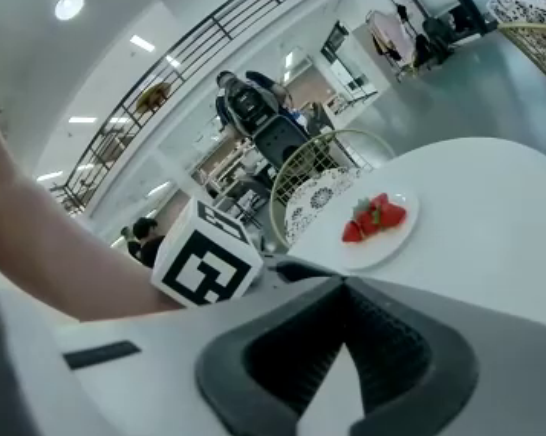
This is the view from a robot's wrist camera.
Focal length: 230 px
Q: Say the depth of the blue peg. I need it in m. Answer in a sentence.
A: This photo doesn't show any blue peg.
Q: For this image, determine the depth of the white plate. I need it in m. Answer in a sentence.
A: That's 0.29 m.
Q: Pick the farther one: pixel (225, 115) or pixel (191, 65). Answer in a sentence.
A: Pixel (191, 65) is further away.
